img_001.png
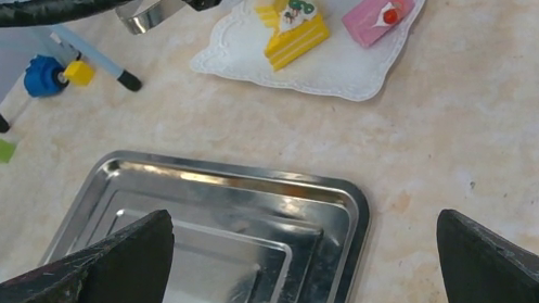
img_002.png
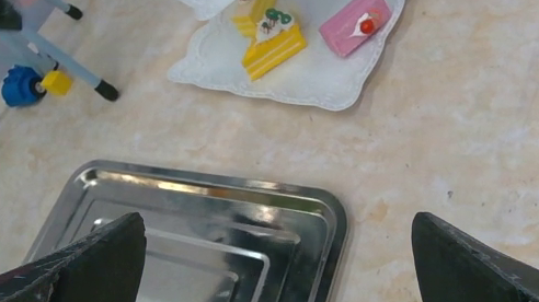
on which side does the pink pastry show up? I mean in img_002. Right
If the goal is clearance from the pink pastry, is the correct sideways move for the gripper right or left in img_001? Left
